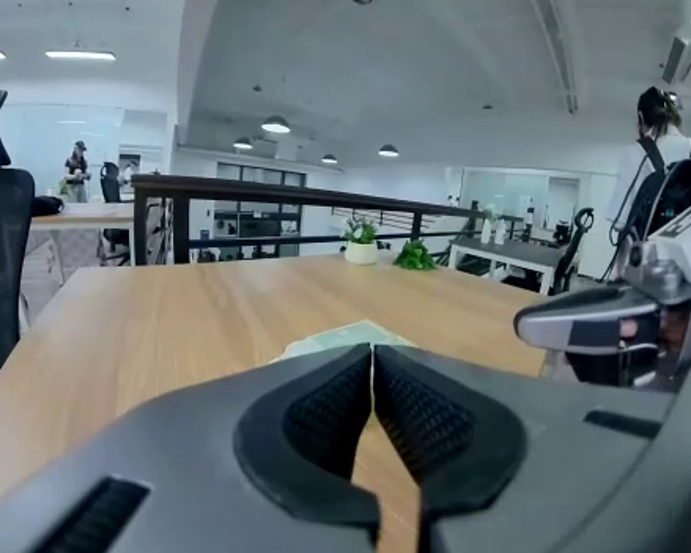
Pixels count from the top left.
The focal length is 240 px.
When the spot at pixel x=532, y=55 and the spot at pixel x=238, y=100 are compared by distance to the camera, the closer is the spot at pixel x=532, y=55.
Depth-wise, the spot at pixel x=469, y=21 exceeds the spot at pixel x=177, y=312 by one hundred twenty-four centimetres.
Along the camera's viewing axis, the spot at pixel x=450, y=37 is two hundred four centimetres out.
